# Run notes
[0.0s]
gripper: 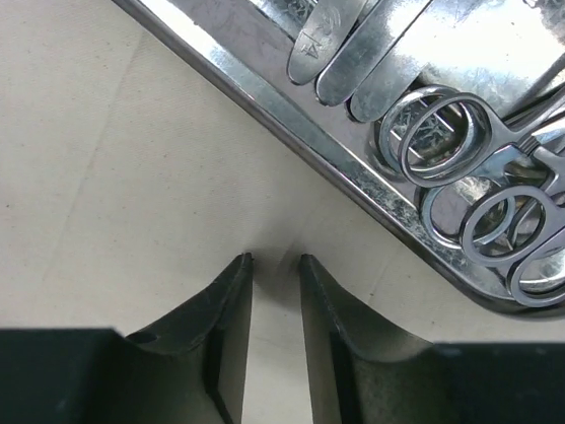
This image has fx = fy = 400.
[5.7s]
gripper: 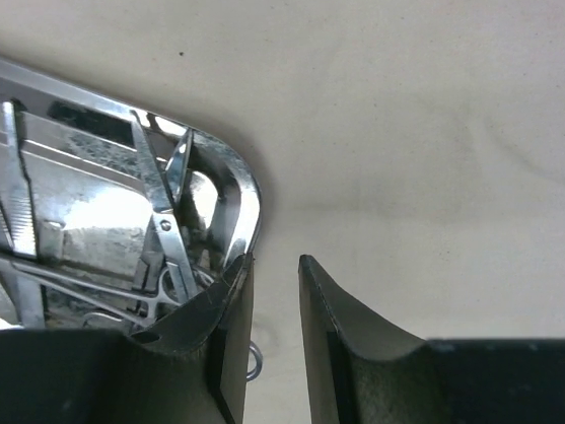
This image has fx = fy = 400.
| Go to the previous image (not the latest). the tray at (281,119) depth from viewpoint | 4.7 inches |
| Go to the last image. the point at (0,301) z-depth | 7.8 inches |
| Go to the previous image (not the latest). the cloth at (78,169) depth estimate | 5.5 inches |
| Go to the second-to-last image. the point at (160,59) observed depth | 4.7 inches |
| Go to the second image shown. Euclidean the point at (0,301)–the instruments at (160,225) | 4.0 inches |
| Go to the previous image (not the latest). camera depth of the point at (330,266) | 5.5 inches |
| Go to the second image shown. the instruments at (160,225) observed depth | 6.9 inches |
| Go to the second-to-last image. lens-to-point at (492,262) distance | 5.0 inches |
